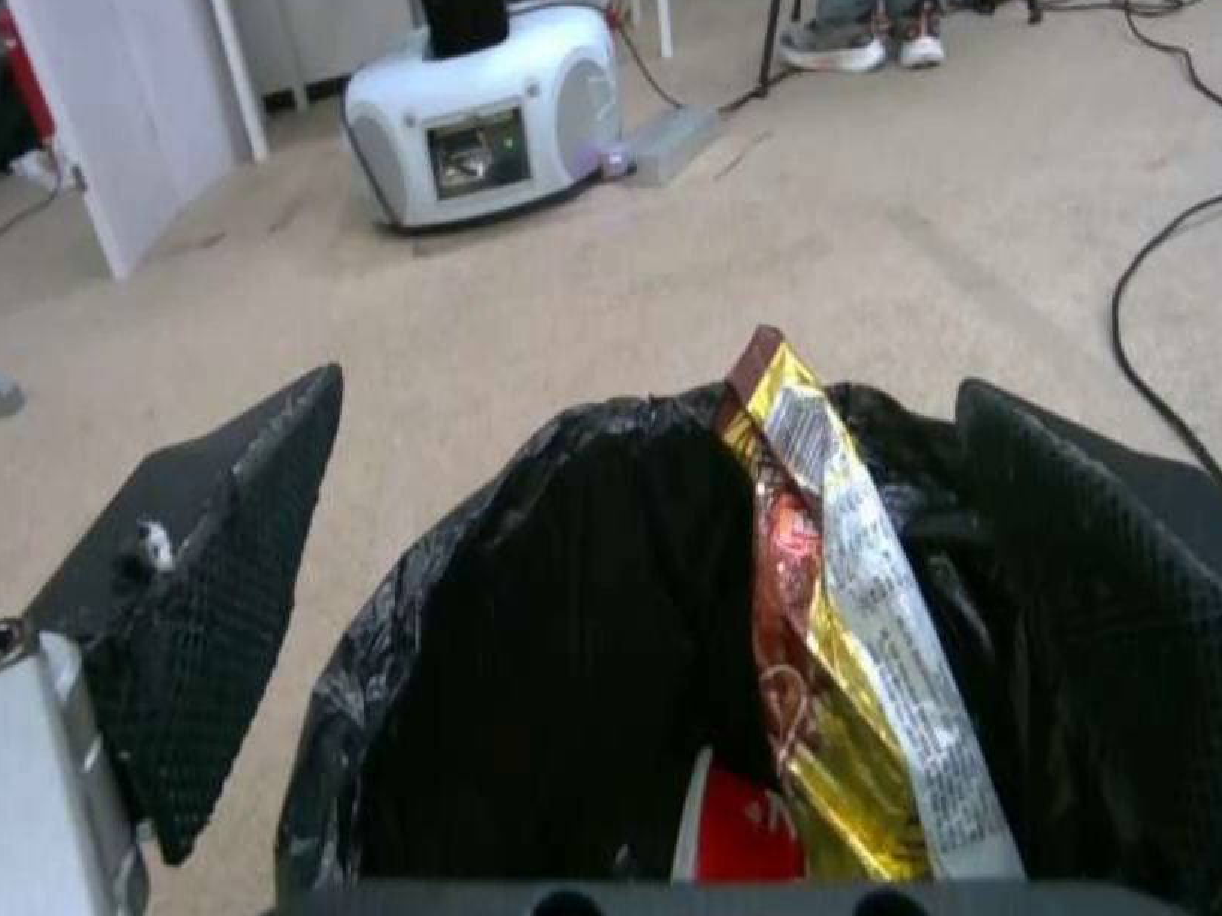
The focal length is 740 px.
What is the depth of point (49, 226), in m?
2.05
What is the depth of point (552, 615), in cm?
32.9
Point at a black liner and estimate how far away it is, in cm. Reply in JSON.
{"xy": [551, 672], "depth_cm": 33.6}
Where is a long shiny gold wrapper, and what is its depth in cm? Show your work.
Location: (827, 615)
Edges: (753, 649), (919, 590)
Apparent span = √((919 - 753)² + (649 - 590)²) = 176 px
Real span ≈ 6.5 cm
Distance from the camera = focal length × real span / apparent span = 740 × 6.5 / 176 = 27.3 cm
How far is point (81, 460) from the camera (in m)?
1.04
